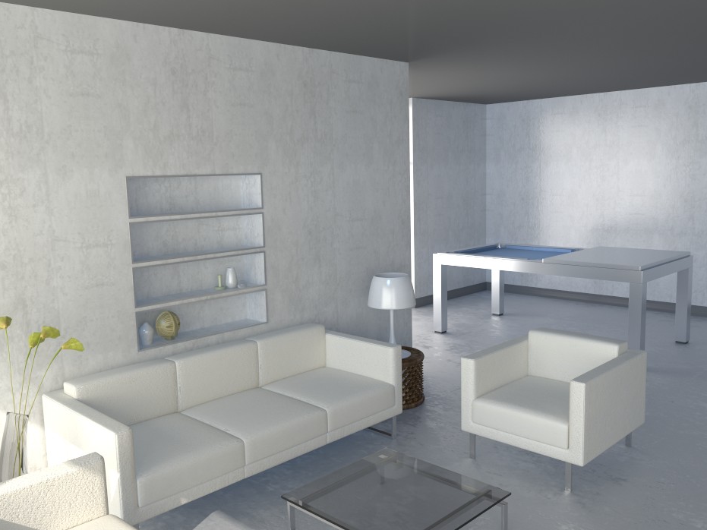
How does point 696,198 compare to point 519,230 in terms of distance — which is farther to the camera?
point 519,230

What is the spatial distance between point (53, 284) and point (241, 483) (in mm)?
1447

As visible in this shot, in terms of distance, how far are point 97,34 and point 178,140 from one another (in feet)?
2.27

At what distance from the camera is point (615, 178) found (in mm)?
7859

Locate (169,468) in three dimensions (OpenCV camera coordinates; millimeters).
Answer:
(-832, 923, 3047)

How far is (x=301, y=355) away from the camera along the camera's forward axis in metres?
4.38

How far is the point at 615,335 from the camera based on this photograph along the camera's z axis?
6.62 meters

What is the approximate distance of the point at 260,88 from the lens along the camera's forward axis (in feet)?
14.0

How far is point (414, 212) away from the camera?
26.4ft

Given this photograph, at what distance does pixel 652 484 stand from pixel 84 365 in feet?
10.1

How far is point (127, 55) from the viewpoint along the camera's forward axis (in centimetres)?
362

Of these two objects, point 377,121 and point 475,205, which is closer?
point 377,121

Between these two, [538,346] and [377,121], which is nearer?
[538,346]

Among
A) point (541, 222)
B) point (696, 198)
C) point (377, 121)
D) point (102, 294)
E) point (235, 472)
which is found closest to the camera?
point (235, 472)

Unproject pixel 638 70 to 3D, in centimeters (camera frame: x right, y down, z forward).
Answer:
(255, -175, 604)

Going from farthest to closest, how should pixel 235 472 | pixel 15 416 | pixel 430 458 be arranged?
1. pixel 430 458
2. pixel 235 472
3. pixel 15 416

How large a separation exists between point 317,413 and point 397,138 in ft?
8.00

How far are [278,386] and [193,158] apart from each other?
57.7 inches

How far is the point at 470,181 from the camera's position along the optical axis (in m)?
8.82

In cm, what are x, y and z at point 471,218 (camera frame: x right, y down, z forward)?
(155, -62, 890)

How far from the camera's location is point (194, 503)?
136 inches

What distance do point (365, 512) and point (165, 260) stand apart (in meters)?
1.85

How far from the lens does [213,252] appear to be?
4.11 meters
